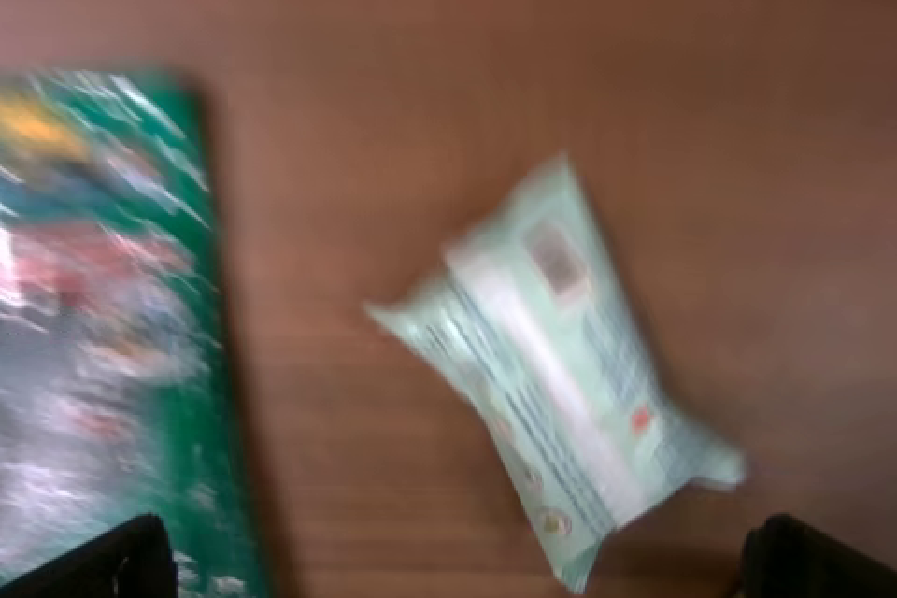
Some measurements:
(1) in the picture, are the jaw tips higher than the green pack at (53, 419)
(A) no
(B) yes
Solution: A
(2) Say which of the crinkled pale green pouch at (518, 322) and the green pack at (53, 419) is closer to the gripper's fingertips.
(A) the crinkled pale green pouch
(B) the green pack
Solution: A
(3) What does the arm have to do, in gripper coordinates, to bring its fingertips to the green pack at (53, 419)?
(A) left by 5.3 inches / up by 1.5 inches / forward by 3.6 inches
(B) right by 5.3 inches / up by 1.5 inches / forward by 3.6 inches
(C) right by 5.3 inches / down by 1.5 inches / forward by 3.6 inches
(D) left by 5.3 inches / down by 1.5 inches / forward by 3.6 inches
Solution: D
